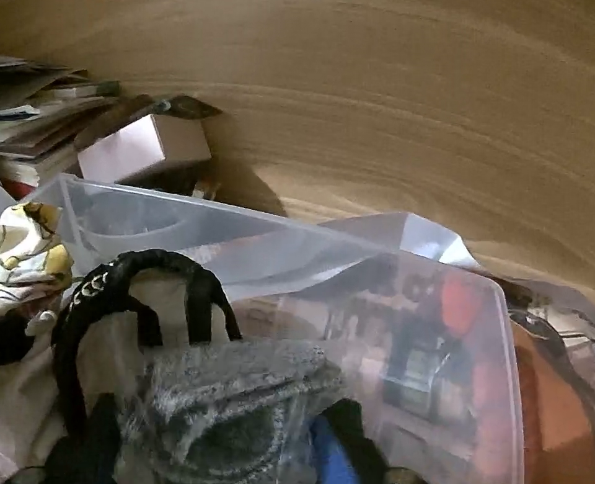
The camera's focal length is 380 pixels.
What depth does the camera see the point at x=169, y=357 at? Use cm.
12.1 centimetres
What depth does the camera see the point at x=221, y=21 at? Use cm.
23.9 centimetres
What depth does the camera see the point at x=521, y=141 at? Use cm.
22.6 centimetres
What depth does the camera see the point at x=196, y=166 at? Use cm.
28.0 centimetres
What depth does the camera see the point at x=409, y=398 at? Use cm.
19.5 centimetres
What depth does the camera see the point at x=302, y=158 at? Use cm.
28.4 centimetres
